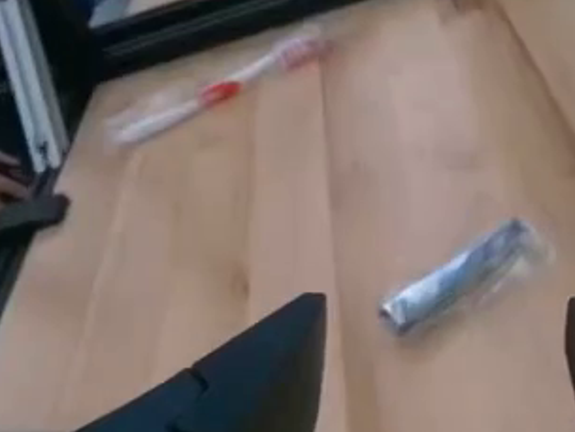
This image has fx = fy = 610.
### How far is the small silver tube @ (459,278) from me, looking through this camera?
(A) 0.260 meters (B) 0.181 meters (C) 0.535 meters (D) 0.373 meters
A

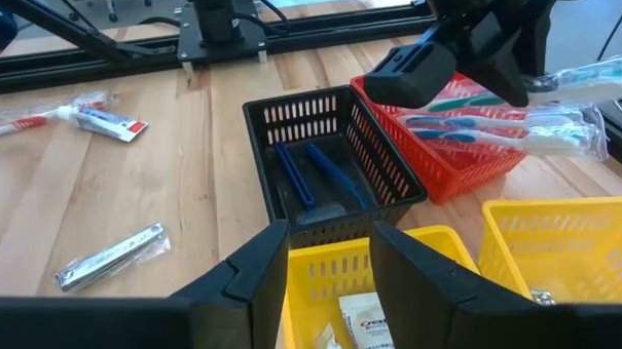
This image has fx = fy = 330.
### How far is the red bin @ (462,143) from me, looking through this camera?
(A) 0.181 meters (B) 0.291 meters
B

